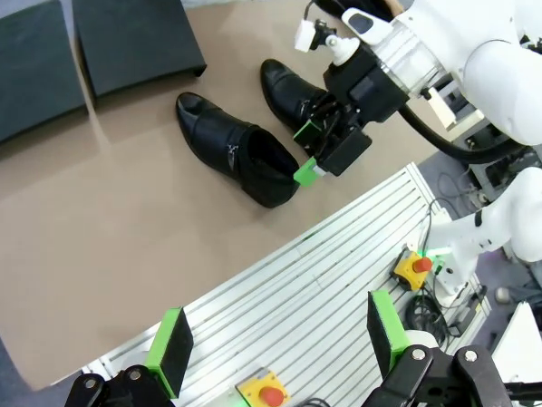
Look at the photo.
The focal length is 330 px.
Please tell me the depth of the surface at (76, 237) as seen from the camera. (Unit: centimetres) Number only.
45.3

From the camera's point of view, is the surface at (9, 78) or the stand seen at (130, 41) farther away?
stand seen at (130, 41)

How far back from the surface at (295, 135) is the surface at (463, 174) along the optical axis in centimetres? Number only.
176.6

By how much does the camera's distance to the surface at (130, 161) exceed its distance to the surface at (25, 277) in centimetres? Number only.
12.7

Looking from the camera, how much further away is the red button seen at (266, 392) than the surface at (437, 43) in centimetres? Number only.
24.6

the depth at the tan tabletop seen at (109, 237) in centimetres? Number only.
47.5

